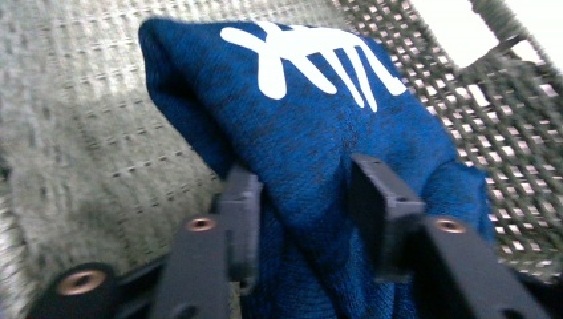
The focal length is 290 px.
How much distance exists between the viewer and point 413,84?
241mm

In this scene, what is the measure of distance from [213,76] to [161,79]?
2.5cm

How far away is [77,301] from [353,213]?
0.250ft

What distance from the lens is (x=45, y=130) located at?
136 millimetres

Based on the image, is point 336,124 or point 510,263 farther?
point 510,263

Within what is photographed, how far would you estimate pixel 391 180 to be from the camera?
84 millimetres

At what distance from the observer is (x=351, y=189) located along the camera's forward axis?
9.9cm

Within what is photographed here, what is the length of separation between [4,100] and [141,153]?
0.092 m

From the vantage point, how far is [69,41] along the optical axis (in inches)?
8.40

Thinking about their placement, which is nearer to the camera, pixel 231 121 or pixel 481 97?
pixel 231 121

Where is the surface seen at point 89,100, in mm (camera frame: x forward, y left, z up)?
(203, 136, 42)

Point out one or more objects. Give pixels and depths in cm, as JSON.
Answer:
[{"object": "blue cloth", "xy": [312, 112], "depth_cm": 10.8}]

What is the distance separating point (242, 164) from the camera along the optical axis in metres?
0.097

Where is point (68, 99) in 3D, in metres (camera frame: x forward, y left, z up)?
(0.199, 0.148, 0.042)

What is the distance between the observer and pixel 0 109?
10.3 cm

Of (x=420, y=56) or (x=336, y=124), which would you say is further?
(x=420, y=56)

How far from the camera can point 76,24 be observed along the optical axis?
21.9cm

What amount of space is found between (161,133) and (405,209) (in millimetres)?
181
